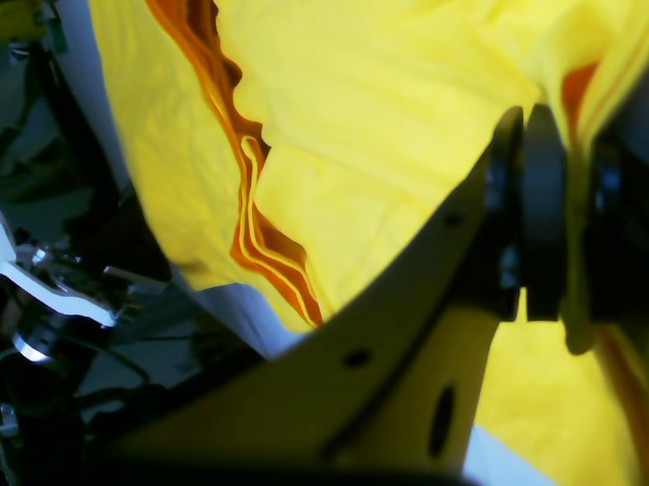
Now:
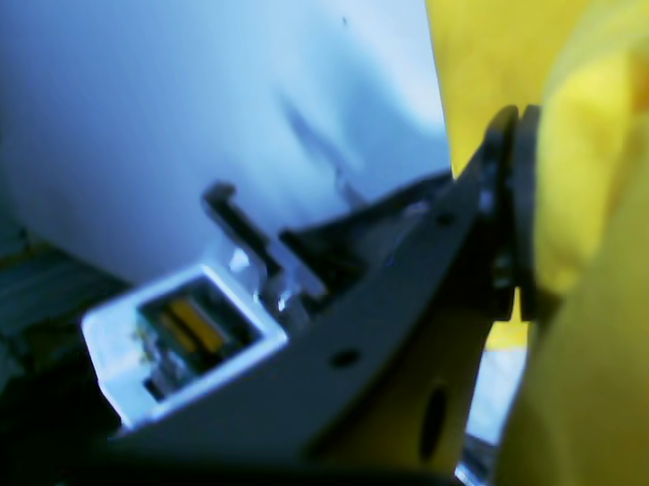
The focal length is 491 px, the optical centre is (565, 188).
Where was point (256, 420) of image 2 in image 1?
on the gripper
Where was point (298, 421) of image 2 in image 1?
on the gripper
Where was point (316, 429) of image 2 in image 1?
on the gripper
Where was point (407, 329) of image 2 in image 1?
on the gripper
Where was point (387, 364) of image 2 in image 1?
on the gripper
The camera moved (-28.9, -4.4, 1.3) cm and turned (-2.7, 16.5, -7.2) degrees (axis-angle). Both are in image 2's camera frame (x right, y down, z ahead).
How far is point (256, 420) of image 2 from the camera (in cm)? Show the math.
Match in image 1: it moves with the camera, so can't triangulate
Estimated depth ~ 4.9 cm
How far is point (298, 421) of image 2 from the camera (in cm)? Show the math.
Match in image 1: it moves with the camera, so can't triangulate
Estimated depth ~ 4.8 cm
